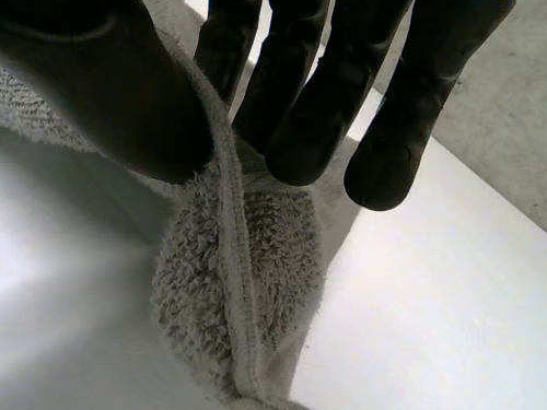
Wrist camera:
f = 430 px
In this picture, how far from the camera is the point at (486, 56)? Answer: around 59.2 centimetres
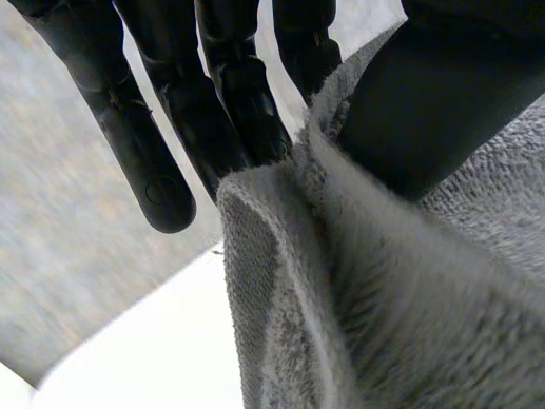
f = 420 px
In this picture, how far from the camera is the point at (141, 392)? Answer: around 48.6 centimetres
